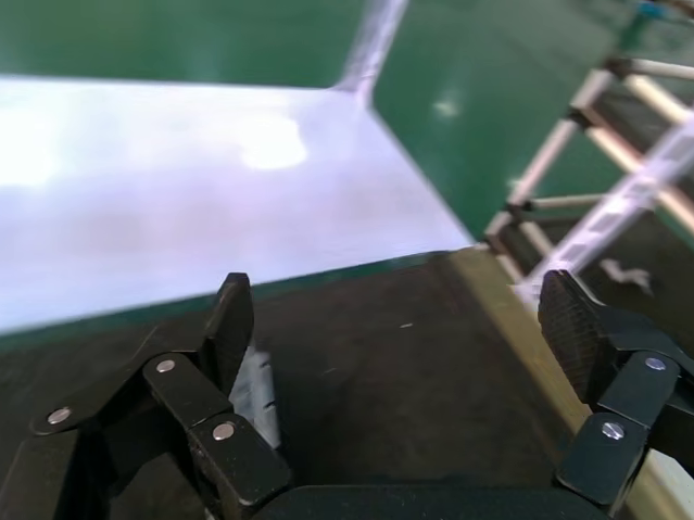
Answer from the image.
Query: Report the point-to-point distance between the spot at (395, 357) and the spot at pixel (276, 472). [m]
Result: about 0.242 m
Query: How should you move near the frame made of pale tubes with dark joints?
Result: Approach it slowly and avoid bumping the tubes with your gripper.
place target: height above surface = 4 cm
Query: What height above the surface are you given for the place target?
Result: The given height above the surface is 4 cm.
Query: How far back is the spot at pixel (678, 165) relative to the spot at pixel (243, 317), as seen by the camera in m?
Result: about 0.240 m
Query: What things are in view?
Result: Black gripper fingers, a shiny white surface, a dark surface, a green floor, a frame of pale tubes
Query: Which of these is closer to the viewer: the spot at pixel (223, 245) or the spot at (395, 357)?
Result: the spot at (395, 357)
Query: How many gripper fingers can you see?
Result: Two
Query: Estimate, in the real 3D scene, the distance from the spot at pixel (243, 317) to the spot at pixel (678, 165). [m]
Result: about 0.408 m
